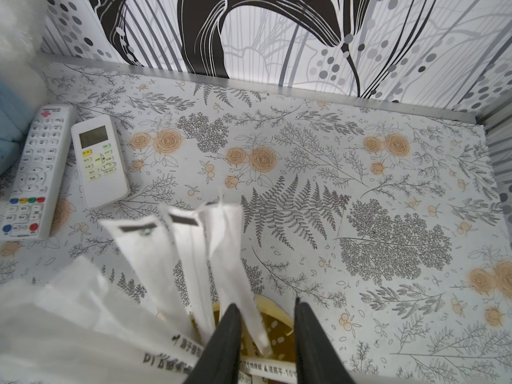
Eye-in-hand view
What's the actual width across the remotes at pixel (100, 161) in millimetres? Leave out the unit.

59

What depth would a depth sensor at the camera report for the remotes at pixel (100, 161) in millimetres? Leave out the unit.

292

